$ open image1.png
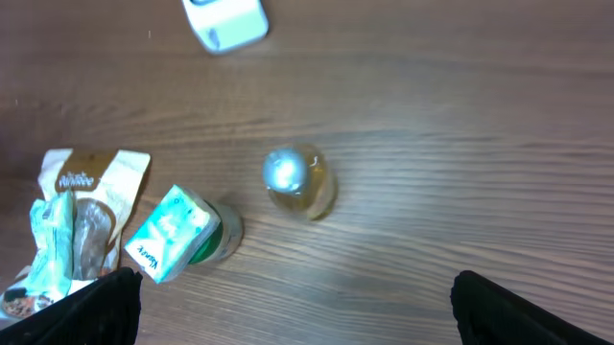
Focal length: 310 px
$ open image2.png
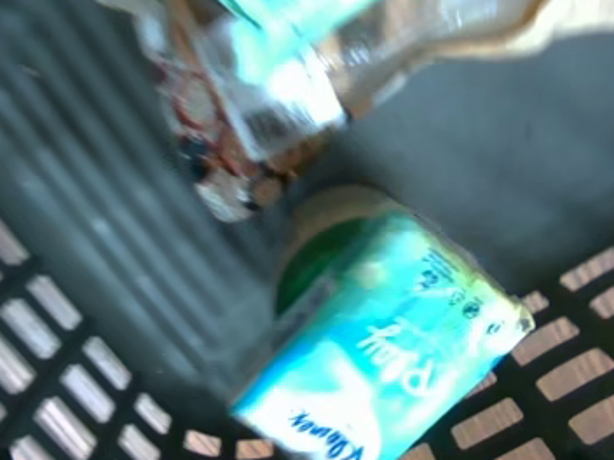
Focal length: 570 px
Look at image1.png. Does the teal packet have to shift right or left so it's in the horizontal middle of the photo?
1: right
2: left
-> 1
